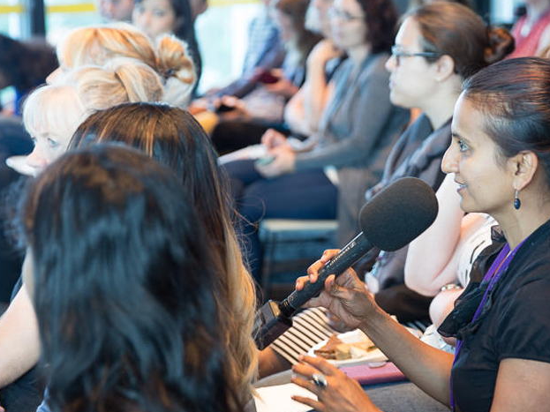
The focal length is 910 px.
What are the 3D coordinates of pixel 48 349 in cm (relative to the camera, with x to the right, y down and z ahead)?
(-24, 15, 95)

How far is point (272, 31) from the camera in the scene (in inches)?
224

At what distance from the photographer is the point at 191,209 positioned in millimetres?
984

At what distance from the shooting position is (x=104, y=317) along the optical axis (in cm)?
92

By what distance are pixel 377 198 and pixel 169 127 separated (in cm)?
35

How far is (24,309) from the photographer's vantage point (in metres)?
1.66

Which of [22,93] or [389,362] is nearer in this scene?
[389,362]

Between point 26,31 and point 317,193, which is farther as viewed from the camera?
point 26,31

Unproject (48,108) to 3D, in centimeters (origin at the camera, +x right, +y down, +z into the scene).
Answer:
(-51, -22, 207)

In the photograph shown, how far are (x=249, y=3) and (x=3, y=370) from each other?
6294 millimetres

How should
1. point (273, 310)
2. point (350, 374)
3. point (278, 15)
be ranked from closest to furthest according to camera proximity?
point (273, 310), point (350, 374), point (278, 15)

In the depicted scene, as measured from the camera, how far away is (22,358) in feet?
5.62

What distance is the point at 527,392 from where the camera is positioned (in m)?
1.28

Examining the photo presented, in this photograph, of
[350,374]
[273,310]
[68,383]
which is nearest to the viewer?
[68,383]

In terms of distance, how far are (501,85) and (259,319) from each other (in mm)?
562

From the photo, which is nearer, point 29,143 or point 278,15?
point 29,143

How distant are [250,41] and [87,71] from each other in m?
3.82

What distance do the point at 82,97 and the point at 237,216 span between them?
2.02 feet

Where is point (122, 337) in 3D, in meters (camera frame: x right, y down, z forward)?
(-0.16, 0.13, 0.92)

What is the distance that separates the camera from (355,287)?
156 cm

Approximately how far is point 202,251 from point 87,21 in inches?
254

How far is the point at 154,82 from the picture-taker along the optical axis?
226cm

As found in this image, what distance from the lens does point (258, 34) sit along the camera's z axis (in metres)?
5.82
